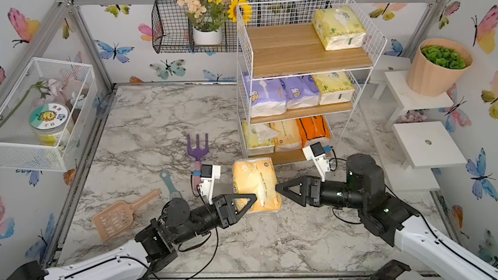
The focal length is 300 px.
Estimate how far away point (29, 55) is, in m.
0.76
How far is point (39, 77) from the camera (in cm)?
78.7
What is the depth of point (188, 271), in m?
0.80
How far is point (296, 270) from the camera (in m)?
0.80
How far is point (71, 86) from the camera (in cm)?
80.3
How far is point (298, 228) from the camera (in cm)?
86.6
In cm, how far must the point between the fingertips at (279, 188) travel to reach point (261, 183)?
5.8
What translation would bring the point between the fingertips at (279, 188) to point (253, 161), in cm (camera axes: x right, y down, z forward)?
-6.4, -6.6, -0.1
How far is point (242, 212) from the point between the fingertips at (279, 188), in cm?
11.1
